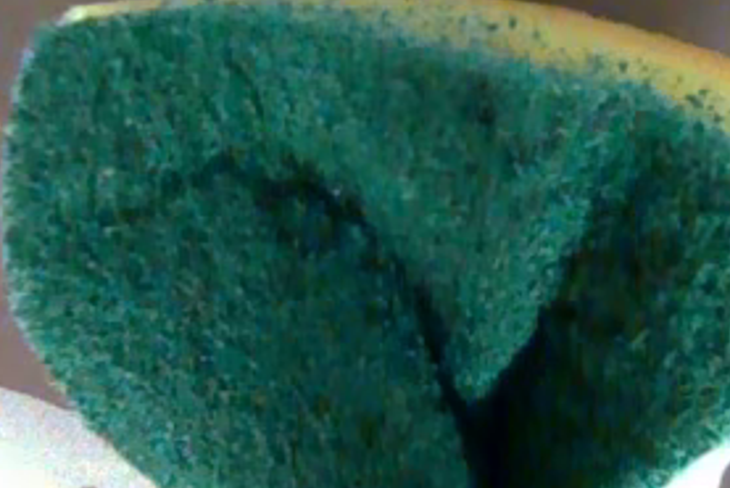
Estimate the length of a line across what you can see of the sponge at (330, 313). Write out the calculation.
Physical size ≈ 6.1 cm
Endpoints: (160, 487), (615, 25)
Size in the image = √((615 - 160)² + (487 - 25)²) = 648 px
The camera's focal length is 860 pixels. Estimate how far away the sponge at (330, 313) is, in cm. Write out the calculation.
Depth = focal length × physical size / size in the image = 860 × 6.1 / 648 = 8.1 cm
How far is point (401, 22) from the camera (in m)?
0.070
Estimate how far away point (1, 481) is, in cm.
10.3
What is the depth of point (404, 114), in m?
0.071
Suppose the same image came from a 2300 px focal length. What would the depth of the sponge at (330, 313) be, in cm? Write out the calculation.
Depth = focal length × physical size / size in the image = 2300 × 6.1 / 648 = 21.7 cm
